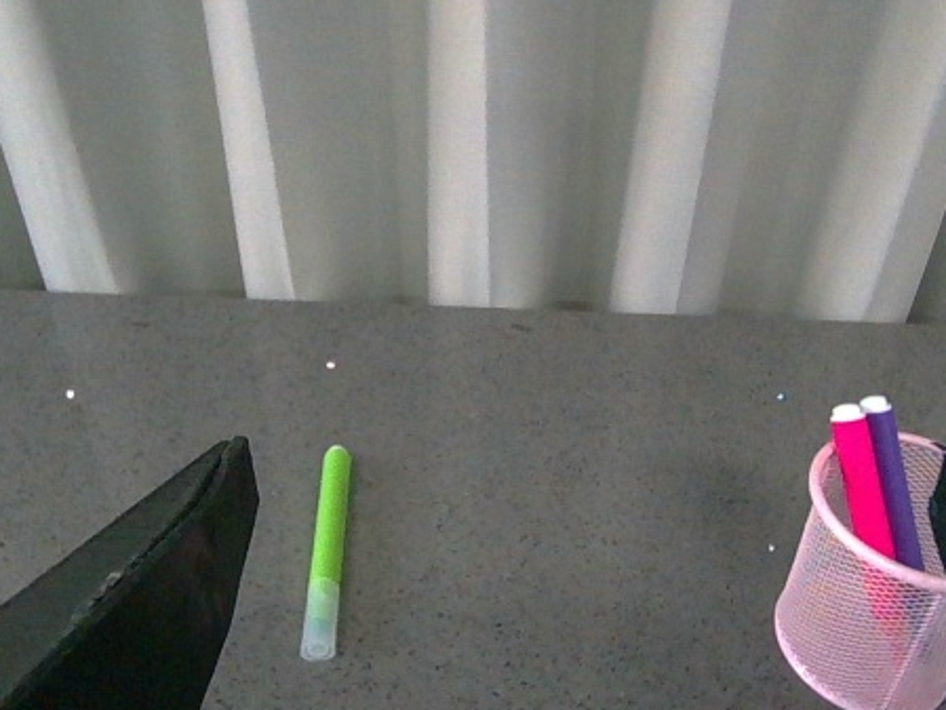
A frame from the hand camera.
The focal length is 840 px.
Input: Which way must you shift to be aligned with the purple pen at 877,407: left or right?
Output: Right
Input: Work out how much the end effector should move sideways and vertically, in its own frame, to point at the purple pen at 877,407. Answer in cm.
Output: Right: 15.7 centimetres, down: 16.2 centimetres
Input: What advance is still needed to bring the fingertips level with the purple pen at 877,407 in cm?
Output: Approximately 22.4 centimetres
